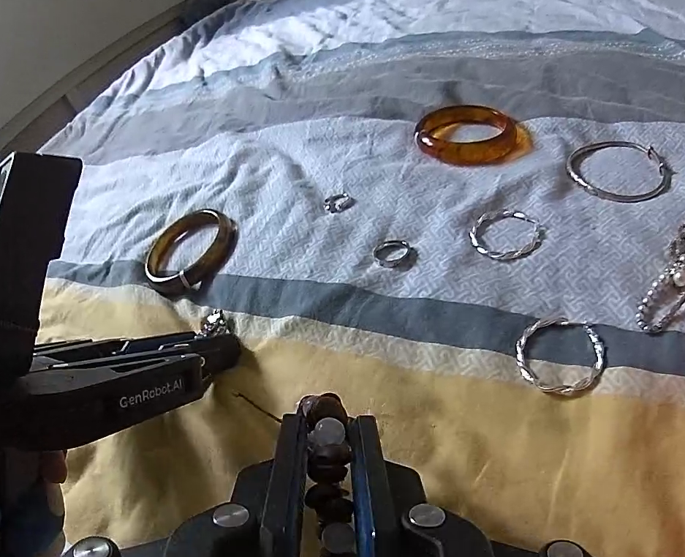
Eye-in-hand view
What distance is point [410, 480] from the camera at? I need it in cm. 8.9 centimeters
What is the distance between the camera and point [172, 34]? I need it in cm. 169.3 centimeters
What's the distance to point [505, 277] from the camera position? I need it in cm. 21.5 centimeters
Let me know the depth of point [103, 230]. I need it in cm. 39.5 centimeters
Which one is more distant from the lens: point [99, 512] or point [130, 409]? point [99, 512]
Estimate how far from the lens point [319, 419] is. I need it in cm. 11.8 centimeters
